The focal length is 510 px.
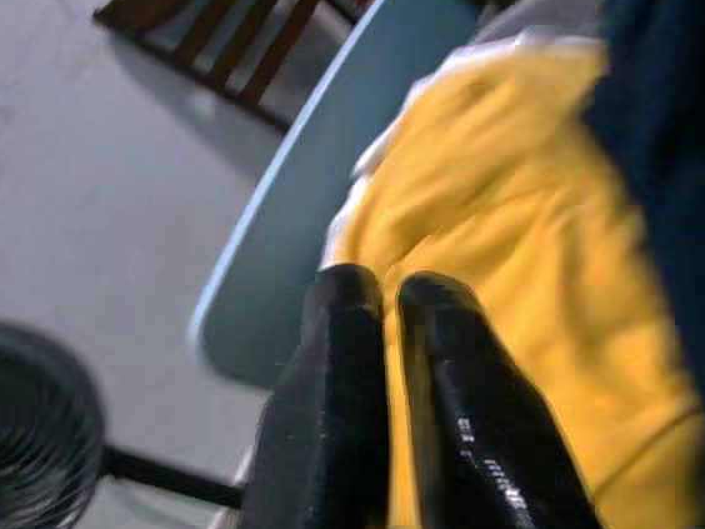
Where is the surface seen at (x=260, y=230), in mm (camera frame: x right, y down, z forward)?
(-70, -25, 380)

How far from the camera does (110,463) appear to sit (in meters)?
0.545

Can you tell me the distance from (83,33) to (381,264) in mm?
1000

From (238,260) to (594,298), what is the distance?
25.7 centimetres

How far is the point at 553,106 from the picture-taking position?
22.3 cm

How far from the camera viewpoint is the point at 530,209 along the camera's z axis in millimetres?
215

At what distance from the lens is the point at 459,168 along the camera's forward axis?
24.3 cm

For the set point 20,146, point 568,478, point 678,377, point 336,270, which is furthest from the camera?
point 20,146

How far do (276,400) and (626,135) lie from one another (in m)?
0.173

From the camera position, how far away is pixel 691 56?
0.536 feet

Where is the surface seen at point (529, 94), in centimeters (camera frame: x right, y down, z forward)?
(8.2, -7.9, 23.2)

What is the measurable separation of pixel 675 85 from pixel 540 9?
0.228 meters

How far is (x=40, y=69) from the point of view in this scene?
0.947 m

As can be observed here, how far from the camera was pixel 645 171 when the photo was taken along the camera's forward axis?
0.565ft

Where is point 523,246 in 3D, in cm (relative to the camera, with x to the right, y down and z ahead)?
(7.3, -0.7, 21.5)

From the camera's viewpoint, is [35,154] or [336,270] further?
[35,154]

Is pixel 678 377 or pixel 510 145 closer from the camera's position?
pixel 678 377

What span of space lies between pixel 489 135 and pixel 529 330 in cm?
9.6

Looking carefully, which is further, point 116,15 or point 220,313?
point 116,15

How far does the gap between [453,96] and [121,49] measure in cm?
97.6

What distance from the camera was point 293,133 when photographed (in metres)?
0.402

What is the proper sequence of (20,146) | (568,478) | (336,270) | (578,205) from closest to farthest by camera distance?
(568,478) → (336,270) → (578,205) → (20,146)

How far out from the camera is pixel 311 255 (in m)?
0.396
